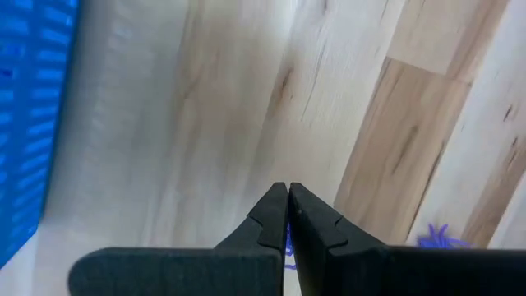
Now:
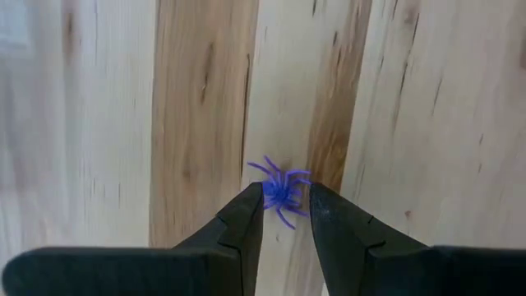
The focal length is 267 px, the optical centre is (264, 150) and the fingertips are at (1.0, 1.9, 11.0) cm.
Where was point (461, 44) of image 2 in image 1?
out of view
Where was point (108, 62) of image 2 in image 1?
[315, 121]
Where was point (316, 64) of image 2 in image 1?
[495, 158]
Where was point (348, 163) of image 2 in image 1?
[494, 238]
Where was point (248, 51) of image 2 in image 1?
[445, 137]
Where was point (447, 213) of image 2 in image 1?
out of view
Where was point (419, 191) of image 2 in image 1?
out of view
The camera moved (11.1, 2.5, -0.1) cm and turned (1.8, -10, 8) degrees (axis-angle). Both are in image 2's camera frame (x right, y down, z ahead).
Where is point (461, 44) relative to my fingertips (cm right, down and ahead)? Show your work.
Same point in image 1: out of view, so can't triangulate
Depth by eye ≈ 10.1 cm
Right of the camera = (x - centre x) * depth / focal length = (461 - 264) * 10.1 / 267 = 7.5 cm
Down from the camera = (y - centre y) * depth / focal length = (44 - 150) * 10.1 / 267 = -4.0 cm
Offset = (right, down, depth) - fingertips = (7.5, -4.0, 10.1) - (1.0, 1.9, 11.0) = (6.5, -5.9, -0.9) cm
Between the fingers? no
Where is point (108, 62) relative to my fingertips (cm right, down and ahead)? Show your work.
Same point in image 1: (315, 121)
Lens distortion: small
Corrected for the turn = (315, 121) rotated by (-1.8, 10, -8) degrees = (361, 118)
Shift in x = 361 - 108 = 253 px
Pixels from centre = 361 - 264 = 97 px
Depth = (focal length * move right - pixels from centre * move ahead) / shift = (267 * 11.1 - 97 * (-0.1)) / 253 = (2963.7 - (-9.7)) / 253 = 2973.4 / 253 = 11.8 cm
Right of the camera = (x - centre x) * depth / focal length = (108 - 264) * 11.8 / 267 = -6.9 cm
Down from the camera = (y - centre y) * depth / focal length = (62 - 150) * 11.8 / 267 = -3.9 cm
Offset = (right, down, depth) - fingertips = (-6.9, -3.9, 11.8) - (1.0, 1.9, 11.0) = (-7.9, -5.8, 0.8) cm
Between the fingers? no
